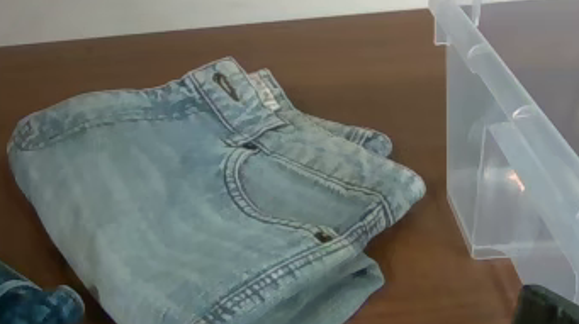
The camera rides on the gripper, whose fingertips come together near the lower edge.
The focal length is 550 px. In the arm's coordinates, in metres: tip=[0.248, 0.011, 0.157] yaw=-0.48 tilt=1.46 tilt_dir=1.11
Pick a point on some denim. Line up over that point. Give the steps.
Denim: pixel (214, 199)
Where the gripper would land: below the image
Error right in the image: about -0.034 m
Error up in the image: about 0.193 m
Image right, in the arm's axes = (cos(yaw), sin(yaw)) = (cos(-0.48), sin(-0.48)) = (0.887, -0.462)
Image up, in the arm's axes = (-sin(yaw), cos(yaw)) = (0.462, 0.887)
Move = error right * image right + error up * image up = -0.034 * (0.887, -0.462) + 0.193 * (0.462, 0.887) = (0.059, 0.187) m
Goal = tip + move = (0.248, 0.011) + (0.059, 0.187) = (0.307, 0.198) m
Length of the move = sqrt(0.059^2 + 0.187^2) = 0.196 m
Lined up before moving (within 0.02 m)? 0.196 >= 0.02, so no
